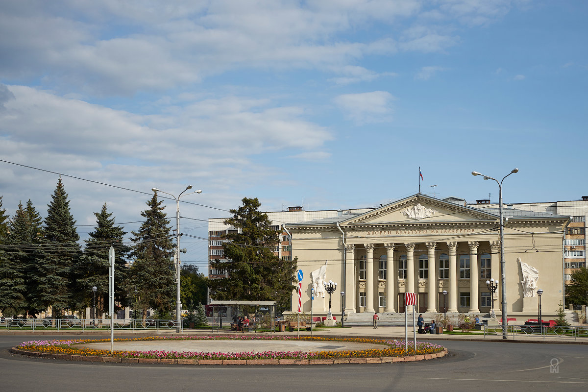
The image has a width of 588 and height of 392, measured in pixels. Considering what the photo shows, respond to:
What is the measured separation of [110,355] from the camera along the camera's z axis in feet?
61.6

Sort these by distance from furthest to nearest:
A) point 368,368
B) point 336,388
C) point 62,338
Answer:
point 62,338 → point 368,368 → point 336,388

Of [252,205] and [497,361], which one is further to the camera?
[252,205]

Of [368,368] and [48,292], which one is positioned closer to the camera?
[368,368]

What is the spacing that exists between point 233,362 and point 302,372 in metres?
2.83

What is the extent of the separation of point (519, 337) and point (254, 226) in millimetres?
29899

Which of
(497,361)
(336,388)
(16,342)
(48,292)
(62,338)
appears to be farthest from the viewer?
(48,292)

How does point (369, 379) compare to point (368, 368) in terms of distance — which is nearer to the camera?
point (369, 379)

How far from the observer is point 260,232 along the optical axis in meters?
60.1

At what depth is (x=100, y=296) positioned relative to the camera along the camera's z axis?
6006 cm

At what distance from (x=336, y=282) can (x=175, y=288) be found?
1815 cm

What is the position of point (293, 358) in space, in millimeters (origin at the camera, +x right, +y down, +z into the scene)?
(-24, 5242, 18484)

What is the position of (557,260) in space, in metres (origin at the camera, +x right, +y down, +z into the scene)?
(27.33, 6.69, 59.44)

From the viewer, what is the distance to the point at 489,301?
6284cm

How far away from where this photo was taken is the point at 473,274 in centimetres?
6244

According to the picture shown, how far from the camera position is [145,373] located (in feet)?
50.1

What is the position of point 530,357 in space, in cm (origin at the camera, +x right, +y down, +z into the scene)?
(907, 622, 2198)

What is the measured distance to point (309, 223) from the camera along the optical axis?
6856cm

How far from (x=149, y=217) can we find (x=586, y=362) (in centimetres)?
5133

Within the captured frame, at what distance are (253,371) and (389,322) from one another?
45592mm

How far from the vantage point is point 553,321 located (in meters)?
53.9

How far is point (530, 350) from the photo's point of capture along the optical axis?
26.5 meters

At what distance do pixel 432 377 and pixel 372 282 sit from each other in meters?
51.6
